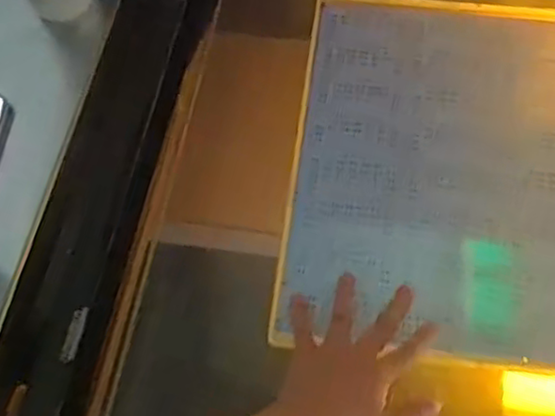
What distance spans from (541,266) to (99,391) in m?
0.444

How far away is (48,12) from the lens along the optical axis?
73.5 cm

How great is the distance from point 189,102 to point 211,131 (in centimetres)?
5.0

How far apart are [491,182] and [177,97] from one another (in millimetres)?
359

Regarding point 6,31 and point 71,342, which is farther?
point 6,31

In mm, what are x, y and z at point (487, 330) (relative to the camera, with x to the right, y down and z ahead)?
(202, 117, 632)

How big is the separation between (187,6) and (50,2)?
0.526ft

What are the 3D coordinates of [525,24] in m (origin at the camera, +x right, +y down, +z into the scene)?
(0.297, -0.219, 0.763)

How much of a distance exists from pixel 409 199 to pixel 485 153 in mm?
103

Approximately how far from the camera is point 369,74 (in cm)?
75.3

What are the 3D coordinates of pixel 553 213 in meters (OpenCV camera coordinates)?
(0.284, 0.006, 0.666)

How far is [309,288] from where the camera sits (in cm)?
65.4

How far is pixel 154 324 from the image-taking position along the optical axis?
669 millimetres

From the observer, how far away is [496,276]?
0.652 meters

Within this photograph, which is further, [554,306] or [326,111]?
[326,111]

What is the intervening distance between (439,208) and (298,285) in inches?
6.55

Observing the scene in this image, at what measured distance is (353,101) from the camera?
0.742 meters

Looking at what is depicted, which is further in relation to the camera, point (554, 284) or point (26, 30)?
point (26, 30)

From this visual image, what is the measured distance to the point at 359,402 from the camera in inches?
22.14

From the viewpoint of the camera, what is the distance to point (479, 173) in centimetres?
69.4

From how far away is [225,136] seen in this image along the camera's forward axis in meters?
0.795
